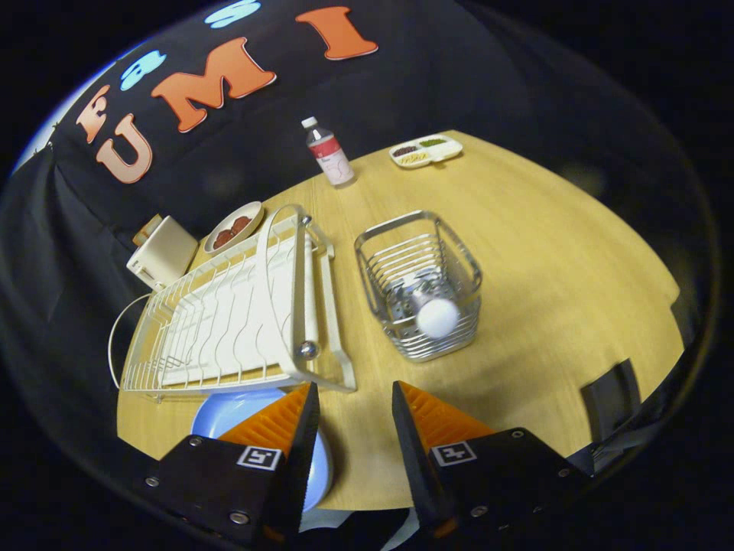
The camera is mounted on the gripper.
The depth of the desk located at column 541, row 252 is 231 mm.
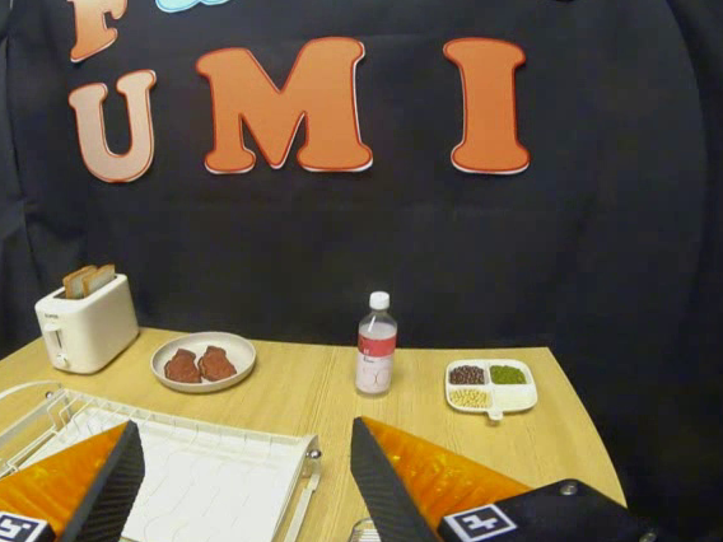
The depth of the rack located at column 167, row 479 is 403 mm.
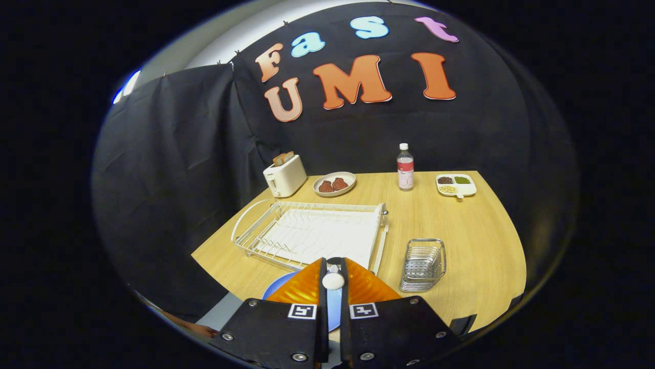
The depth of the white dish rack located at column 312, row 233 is 478 mm.
